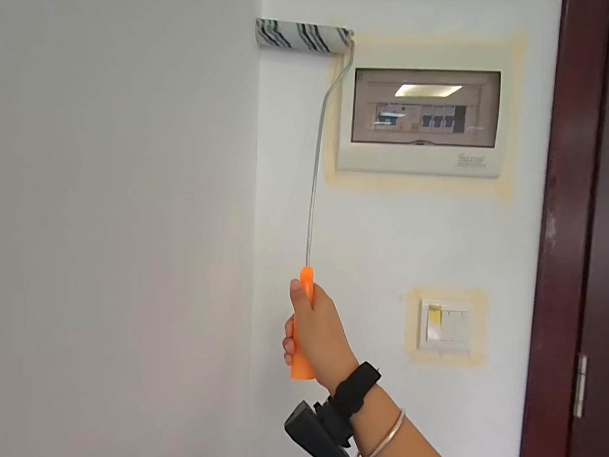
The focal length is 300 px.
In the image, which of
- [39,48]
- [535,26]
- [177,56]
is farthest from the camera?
[535,26]

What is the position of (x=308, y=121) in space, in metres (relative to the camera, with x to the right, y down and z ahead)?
(0.007, -0.188, 0.530)

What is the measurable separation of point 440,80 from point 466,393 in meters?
0.546

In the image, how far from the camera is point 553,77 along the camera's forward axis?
1.623 feet

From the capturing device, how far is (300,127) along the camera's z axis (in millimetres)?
532

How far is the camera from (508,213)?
52.4cm

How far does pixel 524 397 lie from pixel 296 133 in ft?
2.025

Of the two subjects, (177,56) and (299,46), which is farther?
(299,46)

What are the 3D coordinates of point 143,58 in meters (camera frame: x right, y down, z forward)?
(-0.211, -0.223, 0.394)

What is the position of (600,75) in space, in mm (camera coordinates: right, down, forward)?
(480, -249, 488)

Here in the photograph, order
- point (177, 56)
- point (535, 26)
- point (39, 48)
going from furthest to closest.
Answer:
point (535, 26)
point (177, 56)
point (39, 48)

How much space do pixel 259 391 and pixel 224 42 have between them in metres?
0.595

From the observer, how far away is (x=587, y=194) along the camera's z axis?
0.501 m

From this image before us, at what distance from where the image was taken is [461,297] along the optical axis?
52.5cm

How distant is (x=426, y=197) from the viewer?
1.782 ft

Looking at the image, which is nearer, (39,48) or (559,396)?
(39,48)

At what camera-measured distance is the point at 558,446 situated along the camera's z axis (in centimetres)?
53.0

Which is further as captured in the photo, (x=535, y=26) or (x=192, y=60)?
(x=535, y=26)

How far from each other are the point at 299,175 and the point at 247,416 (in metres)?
0.445

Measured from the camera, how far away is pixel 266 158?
52.8 cm

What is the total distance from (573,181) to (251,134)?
544 mm

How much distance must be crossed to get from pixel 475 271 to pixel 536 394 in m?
0.243

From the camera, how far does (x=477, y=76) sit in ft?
1.648
